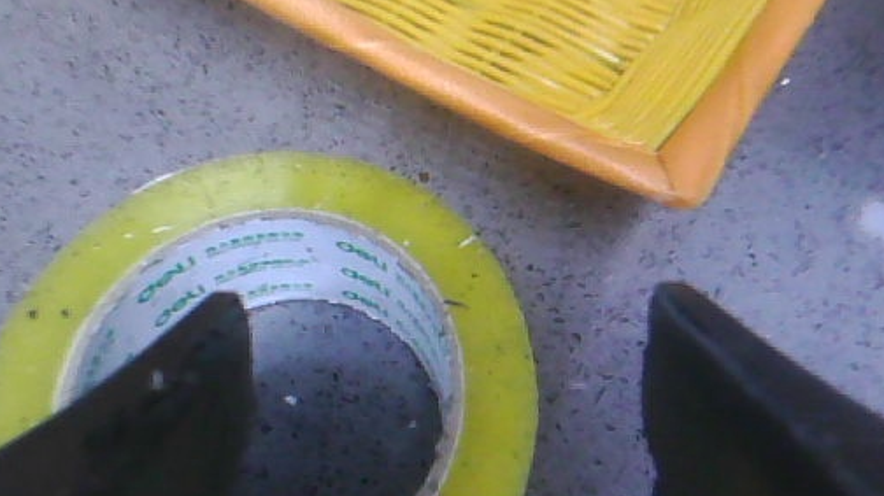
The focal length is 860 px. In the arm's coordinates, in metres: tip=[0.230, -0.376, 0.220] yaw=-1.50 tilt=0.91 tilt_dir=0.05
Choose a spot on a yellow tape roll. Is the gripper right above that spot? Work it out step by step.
Yellow tape roll: at (274, 226)
Going straight down, the gripper lands at: (426, 467)
Gap right in the picture: about -0.035 m
Gap up in the picture: about 0.054 m
Picture right, in the arm's axes = (cos(yaw), sin(yaw)) = (cos(-1.50), sin(-1.50)) = (0.071, -0.997)
Picture up, in the arm's axes = (-sin(yaw), cos(yaw)) = (0.997, 0.071)
Move = gap right * picture right + gap up * picture up = -0.035 * (0.071, -0.997) + 0.054 * (0.997, 0.071) = (0.051, 0.039) m
Goal = tip + move = (0.230, -0.376) + (0.051, 0.039) = (0.281, -0.337) m
Length of the move = sqrt(0.051^2 + 0.039^2) = 0.064 m
Lined up (within 0.02 m)? 0.064 >= 0.02, so no
